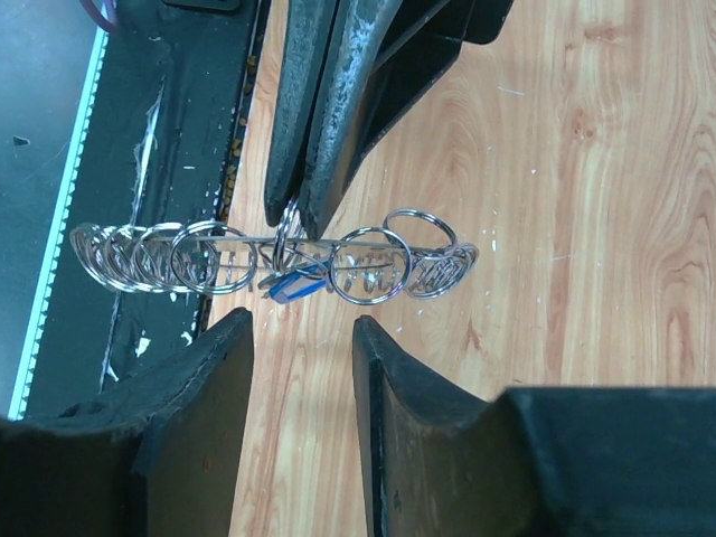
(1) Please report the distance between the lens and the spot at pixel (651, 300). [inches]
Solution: 15.3in
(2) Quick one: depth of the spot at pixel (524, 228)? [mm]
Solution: 391mm
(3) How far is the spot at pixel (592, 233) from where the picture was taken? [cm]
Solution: 39.4cm
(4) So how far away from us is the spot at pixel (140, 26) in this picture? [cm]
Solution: 38.9cm
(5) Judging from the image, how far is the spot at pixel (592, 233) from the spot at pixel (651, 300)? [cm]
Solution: 6.8cm
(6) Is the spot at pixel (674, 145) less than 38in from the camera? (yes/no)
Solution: yes
